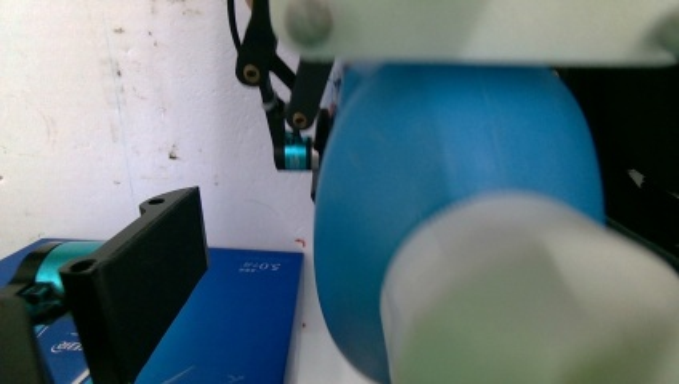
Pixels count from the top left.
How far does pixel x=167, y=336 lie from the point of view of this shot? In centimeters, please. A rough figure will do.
22 centimeters.

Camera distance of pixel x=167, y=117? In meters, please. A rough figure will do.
0.28 meters.

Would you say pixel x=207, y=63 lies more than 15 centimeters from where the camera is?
Yep.

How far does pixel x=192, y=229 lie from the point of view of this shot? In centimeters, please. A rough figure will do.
11 centimeters.

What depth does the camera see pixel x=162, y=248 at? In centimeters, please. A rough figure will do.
10 centimeters.

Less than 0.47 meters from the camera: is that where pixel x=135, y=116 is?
Yep.

